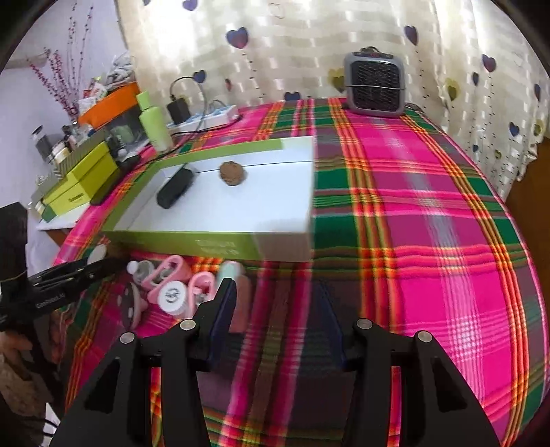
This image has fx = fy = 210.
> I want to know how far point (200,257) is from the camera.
183 millimeters, roughly.
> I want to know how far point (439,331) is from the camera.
98 millimeters, roughly.
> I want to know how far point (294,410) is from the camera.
92 millimeters, roughly.
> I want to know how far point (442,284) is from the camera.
119 millimeters, roughly.
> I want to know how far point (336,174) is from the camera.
225 millimeters, roughly.
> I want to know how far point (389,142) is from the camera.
260 millimeters, roughly.
